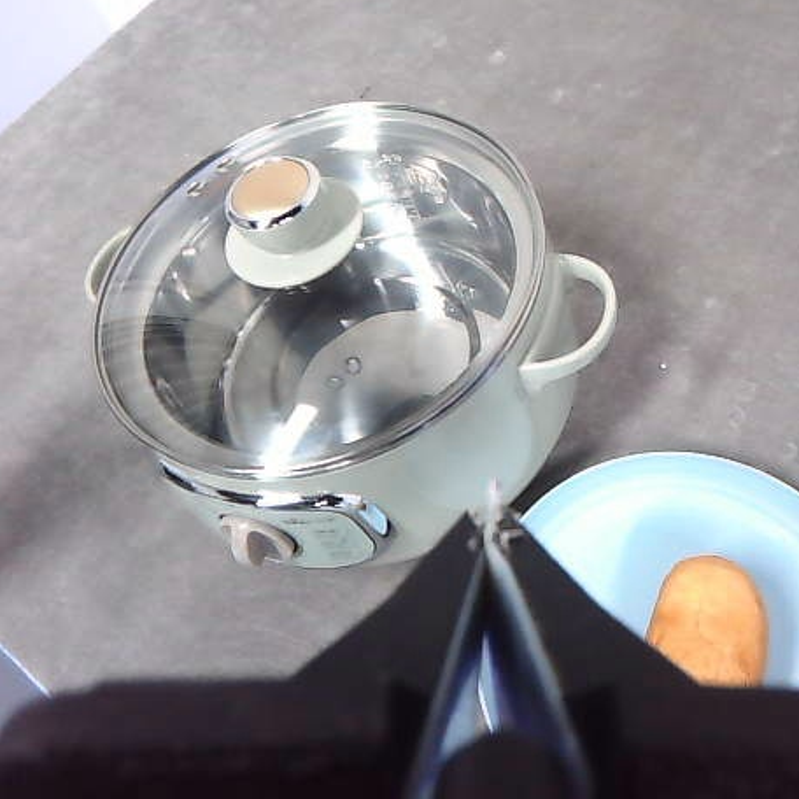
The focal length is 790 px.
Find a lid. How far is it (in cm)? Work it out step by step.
Pixel: (321, 230)
Opposite edges: (125, 423), (510, 158)
Apparent size = sqrt((510 - 125)^2 + (423 - 158)^2) = 467 px
Real size ≈ 23.7 cm
Depth = focal length * real size / apparent size = 790 * 23.7 / 467 = 40.1 cm
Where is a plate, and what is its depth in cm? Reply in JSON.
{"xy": [636, 514], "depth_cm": 43.5}
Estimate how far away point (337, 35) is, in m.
0.758
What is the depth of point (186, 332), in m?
0.447
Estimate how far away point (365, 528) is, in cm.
38.1
